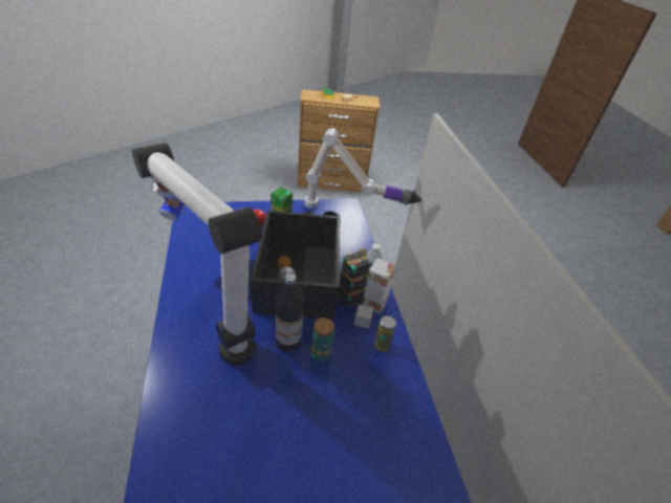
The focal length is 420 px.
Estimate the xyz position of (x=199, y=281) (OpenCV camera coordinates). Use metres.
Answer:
(-0.521, 0.115, 1.624)

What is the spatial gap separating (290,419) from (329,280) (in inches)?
23.34

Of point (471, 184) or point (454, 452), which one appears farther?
point (454, 452)

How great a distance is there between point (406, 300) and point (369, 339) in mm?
937

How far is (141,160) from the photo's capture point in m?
1.194

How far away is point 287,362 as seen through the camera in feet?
4.568

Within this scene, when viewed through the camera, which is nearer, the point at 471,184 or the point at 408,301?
the point at 471,184

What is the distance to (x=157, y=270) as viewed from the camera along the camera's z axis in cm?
259.3

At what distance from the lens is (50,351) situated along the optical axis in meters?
2.115

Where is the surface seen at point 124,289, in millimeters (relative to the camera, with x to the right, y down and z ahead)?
(-1227, 222, 2457)

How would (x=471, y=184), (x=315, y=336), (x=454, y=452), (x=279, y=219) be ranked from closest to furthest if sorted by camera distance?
(x=315, y=336) → (x=471, y=184) → (x=279, y=219) → (x=454, y=452)

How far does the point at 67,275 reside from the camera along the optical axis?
8.205 feet

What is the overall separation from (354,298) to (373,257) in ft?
0.585

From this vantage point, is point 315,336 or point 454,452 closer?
point 315,336

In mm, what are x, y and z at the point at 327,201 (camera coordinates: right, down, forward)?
(-39, -247, 2100)

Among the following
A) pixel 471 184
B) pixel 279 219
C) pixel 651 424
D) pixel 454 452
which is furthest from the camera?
pixel 454 452

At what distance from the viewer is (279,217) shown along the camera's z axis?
1.726m

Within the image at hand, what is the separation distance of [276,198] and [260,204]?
301mm

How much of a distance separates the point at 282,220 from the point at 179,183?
666 mm

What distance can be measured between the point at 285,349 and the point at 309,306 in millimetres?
175

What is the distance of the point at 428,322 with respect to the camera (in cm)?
209.6

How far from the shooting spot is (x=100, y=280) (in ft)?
8.181

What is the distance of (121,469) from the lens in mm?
1739
